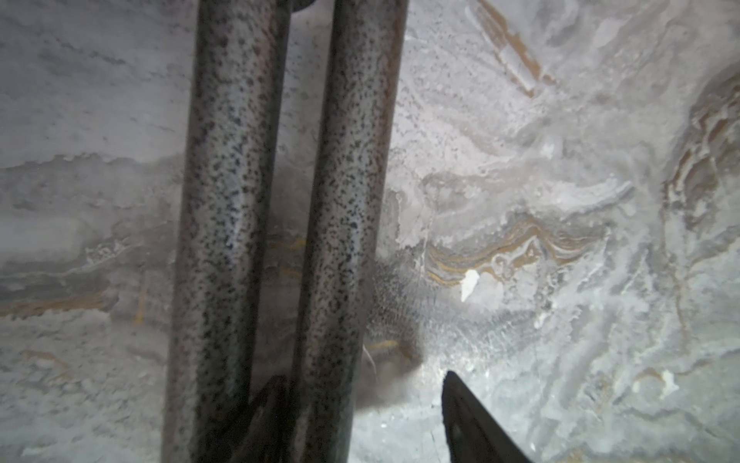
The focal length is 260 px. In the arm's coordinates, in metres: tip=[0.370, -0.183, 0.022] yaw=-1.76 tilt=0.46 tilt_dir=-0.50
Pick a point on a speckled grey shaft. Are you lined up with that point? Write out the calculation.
Speckled grey shaft: pixel (368, 23)
Spot straight below the gripper: (361, 371)
Gap right in the image ≈ -0.002 m
Gap up in the image ≈ 0.103 m
Image right, in the arm's axes = (cos(yaw), sin(yaw)) = (cos(-1.76), sin(-1.76)) = (-0.188, -0.982)
Image up, in the arm's axes = (-sin(yaw), cos(yaw)) = (0.982, -0.188)
Move = gap right × image right + gap up × image up = -0.002 × (-0.188, -0.982) + 0.103 × (0.982, -0.188) = (0.102, -0.017) m
Goal = tip + move = (0.370, -0.183) + (0.102, -0.017) = (0.472, -0.200) m
Length of the move = √(0.102² + (-0.017)²) = 0.103 m
Lined up (within 0.02 m)? 0.103 ≥ 0.02, so no
